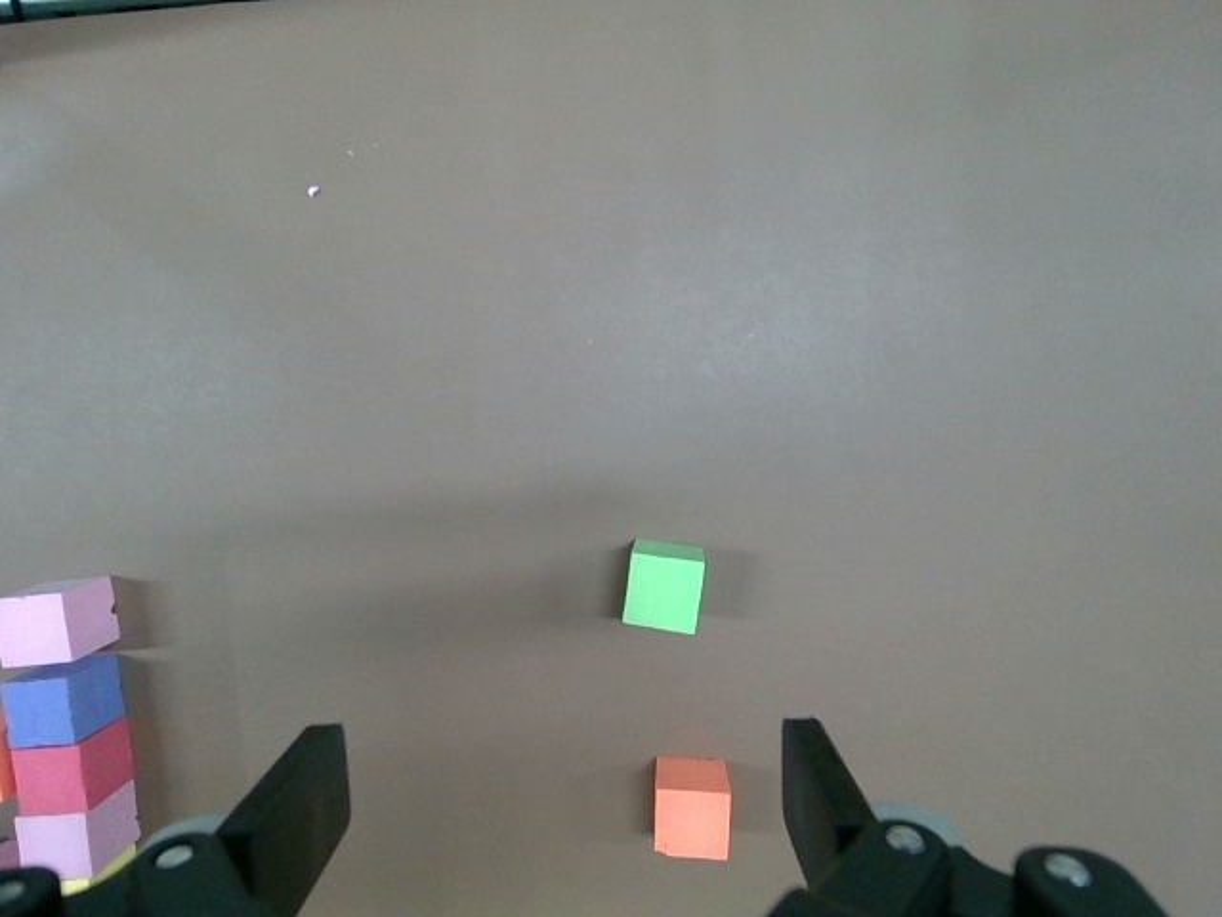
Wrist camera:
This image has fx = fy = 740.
Question: Does the orange block at (690, 784) have a width smaller than 0.1 metres? True or false?
Answer: true

Question: The green cube at (663, 572) wider than 0.03 metres? True or false?
Answer: true

Question: Give the horizontal direction the red-pink block at (62, 778) has to move in to be centred in the image.
Answer: right

Question: Direction check: does moving the red-pink block at (62, 778) to the green cube at (663, 572) mean going left or right in the image?
Answer: right

Question: For the green cube at (663, 572) to end up at the pink block at (52, 621), does it shift right or left?
Answer: left

